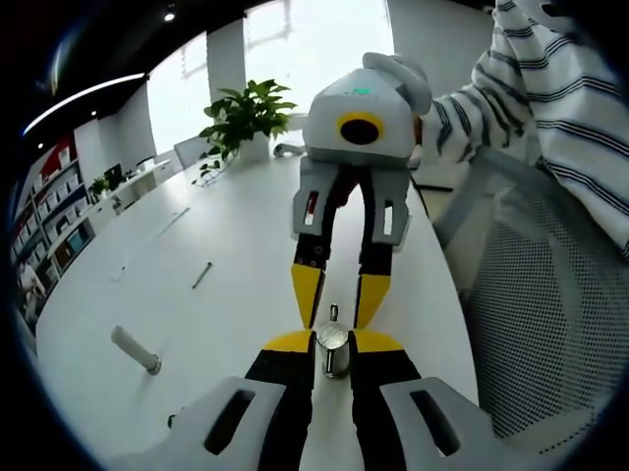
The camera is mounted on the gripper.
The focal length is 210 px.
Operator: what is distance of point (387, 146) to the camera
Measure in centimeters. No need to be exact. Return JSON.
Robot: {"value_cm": 12}
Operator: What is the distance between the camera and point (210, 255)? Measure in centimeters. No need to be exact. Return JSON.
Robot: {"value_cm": 29}
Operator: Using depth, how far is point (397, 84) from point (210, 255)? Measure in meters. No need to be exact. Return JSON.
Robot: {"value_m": 0.33}
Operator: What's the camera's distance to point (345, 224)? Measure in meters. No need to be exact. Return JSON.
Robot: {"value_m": 0.33}
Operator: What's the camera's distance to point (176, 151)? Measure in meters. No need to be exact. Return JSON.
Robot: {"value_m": 1.15}
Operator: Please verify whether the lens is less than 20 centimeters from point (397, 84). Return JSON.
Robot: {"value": true}
